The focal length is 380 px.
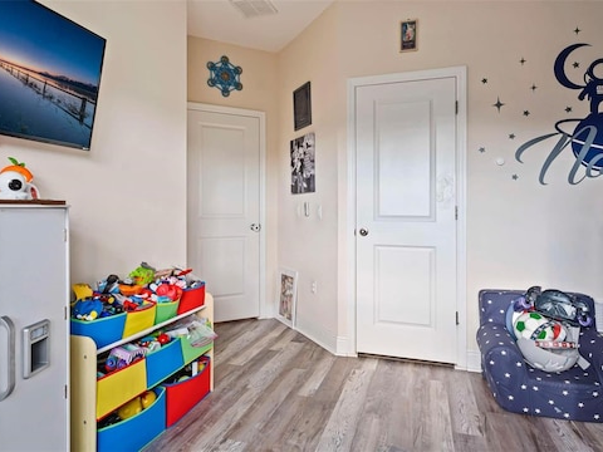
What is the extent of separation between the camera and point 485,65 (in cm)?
253

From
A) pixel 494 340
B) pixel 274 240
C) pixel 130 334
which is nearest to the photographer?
pixel 130 334

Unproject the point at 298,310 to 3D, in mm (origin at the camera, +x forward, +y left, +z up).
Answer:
(3512, 29, -781)

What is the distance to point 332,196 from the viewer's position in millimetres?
2970

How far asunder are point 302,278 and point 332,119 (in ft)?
4.64

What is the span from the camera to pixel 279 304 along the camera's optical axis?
3837 mm

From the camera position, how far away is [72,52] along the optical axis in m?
1.67

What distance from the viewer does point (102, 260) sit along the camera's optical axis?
2013mm

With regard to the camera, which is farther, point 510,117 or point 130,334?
point 510,117

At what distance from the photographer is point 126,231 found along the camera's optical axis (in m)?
2.14

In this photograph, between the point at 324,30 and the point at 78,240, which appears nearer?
the point at 78,240

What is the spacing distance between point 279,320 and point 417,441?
2.15 metres

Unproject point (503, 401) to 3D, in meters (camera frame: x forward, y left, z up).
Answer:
(2.07, -1.10, -0.95)

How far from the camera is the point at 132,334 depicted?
1.70 meters

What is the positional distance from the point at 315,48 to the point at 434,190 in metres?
1.57

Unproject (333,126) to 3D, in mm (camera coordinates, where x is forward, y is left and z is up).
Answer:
(2946, -248, 774)

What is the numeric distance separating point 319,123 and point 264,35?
107cm

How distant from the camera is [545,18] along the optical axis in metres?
2.41

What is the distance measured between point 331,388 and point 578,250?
1769 mm

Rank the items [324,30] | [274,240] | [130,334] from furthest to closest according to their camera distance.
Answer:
[274,240]
[324,30]
[130,334]

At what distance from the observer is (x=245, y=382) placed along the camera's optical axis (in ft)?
7.89

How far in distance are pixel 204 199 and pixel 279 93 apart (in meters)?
1.31

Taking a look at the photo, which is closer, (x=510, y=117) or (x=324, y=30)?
(x=510, y=117)
